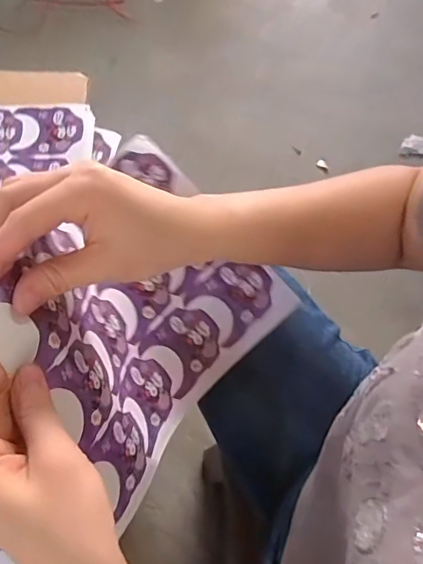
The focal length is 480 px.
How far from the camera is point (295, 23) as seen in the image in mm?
1211

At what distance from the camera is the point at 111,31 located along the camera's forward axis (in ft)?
3.849

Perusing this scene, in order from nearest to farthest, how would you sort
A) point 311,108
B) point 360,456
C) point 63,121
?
1. point 360,456
2. point 63,121
3. point 311,108

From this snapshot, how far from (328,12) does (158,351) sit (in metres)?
1.162

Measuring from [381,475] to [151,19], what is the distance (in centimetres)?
121.9

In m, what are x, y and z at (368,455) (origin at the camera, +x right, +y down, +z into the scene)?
(0.073, 0.087, 0.249)

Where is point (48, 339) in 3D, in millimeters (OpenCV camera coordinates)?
(-95, 34, 256)

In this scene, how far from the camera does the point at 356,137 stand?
1115 mm

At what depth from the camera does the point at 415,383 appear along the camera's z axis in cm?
23.6

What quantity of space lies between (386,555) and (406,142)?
3.410ft

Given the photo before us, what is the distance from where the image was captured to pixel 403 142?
1.120 m

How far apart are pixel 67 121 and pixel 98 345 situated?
25.3cm

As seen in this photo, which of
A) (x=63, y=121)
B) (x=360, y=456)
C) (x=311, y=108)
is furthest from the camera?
(x=311, y=108)

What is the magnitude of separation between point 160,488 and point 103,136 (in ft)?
1.805

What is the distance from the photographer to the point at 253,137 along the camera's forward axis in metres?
1.039

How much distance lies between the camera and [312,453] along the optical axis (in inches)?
17.59

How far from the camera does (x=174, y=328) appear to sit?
0.396 meters

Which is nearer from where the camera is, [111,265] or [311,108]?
[111,265]

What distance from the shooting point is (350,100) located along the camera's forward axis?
115.5cm

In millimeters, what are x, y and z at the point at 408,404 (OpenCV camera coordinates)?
(85, 57, 235)

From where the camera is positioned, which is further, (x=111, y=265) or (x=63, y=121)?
(x=63, y=121)

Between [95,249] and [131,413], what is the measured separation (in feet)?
0.456
